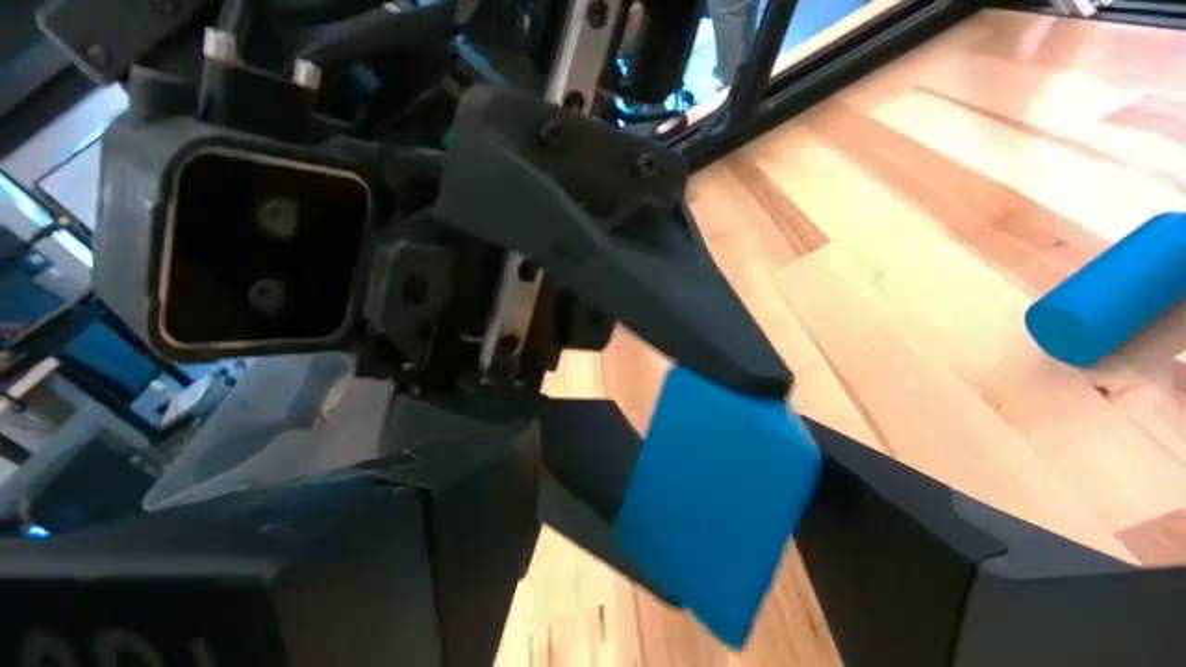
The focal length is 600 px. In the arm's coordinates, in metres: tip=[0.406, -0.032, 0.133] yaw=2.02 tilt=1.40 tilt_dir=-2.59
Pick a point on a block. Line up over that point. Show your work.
Block: pixel (714, 484)
Going straight down, the gripper lands at: (654, 444)
Error right in the image ≈ 0.009 m
Error up in the image ≈ -0.013 m
Image right, in the arm's axes = (cos(yaw), sin(yaw)) = (cos(2.02), sin(2.02)) = (-0.434, 0.901)
Image up, in the arm's axes = (-sin(yaw), cos(yaw)) = (-0.901, -0.434)
Move = error right · image right + error up · image up = 0.009 · (-0.434, 0.901) + (-0.013) · (-0.901, -0.434) = (0.008, 0.014) m
Target = tip + move = (0.406, -0.032) + (0.008, 0.014) = (0.414, -0.018) m
Distance to move = √(0.008² + 0.014²) = 0.016 m
Lined up already (within 0.02 m)? 0.016 < 0.02, so yes
